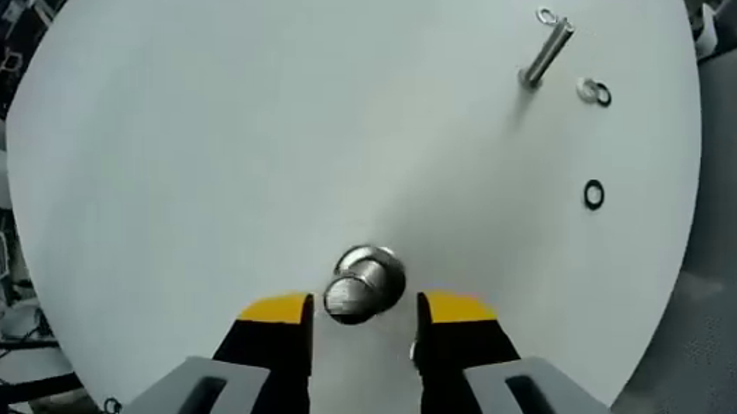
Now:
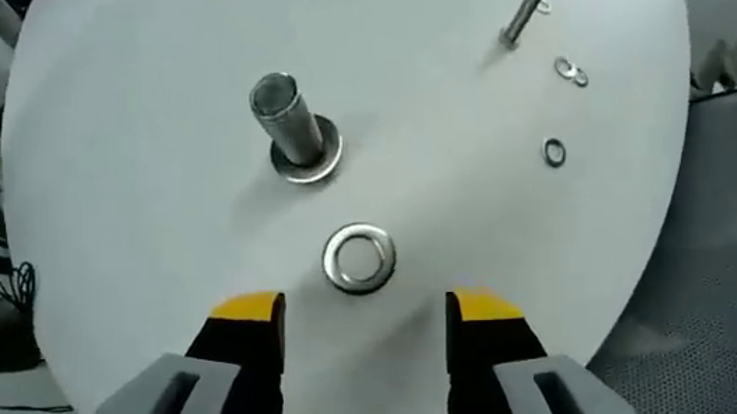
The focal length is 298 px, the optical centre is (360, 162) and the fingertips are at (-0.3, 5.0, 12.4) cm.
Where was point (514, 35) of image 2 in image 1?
[537, 77]
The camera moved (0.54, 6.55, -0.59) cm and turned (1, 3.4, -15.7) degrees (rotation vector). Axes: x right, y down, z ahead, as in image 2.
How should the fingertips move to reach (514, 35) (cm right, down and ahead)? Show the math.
In image 1: (537, 77)
Lens distortion: too large to triangulate
Depth ≈ 17.0 cm
Right of the camera ≈ 10.5 cm
Down from the camera ≈ -8.6 cm
From the fingertips = (right, down, depth) - fingertips = (10.5, -8.6, 17.0) - (-0.3, 5.0, 12.4) = (10.8, -13.6, 4.6) cm
Between the fingers? no
